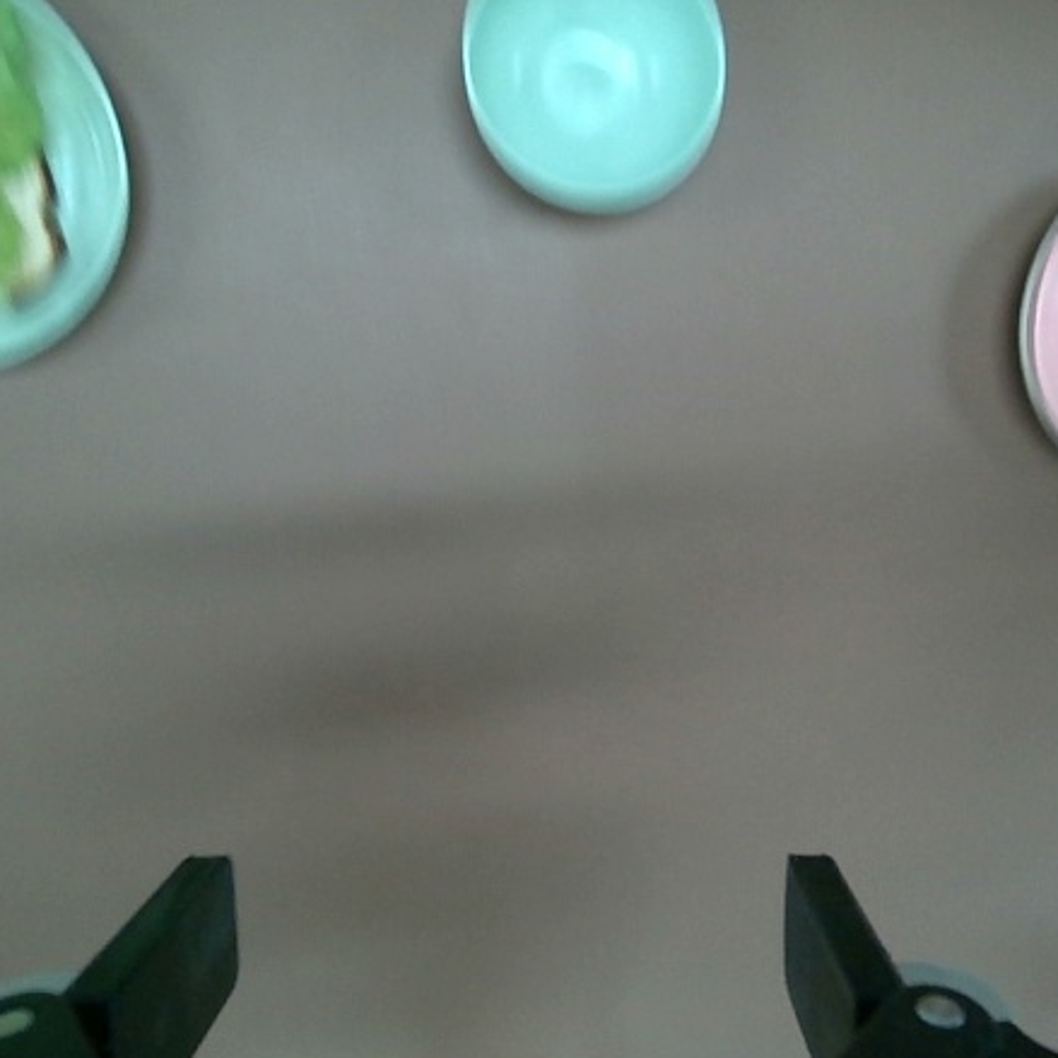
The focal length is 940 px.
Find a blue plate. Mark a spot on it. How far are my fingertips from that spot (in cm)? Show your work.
Where the fingertips would meet: at (512, 876), depth ≈ 16.4 cm
Blue plate: at (594, 37), depth ≈ 50.9 cm
Ahead = object depth - fingertip depth = 50.9 - 16.4 = 34.5 cm
Right of the fingertips ≈ 2.3 cm
Down from the fingertips ≈ -32.9 cm
Total distance = √(ahead² + right² + down²) = √(34.5² + 2.3² + (-32.9)²) = 47.7 cm
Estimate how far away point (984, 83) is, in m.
0.555
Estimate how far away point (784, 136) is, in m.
0.543
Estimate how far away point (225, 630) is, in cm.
54.8
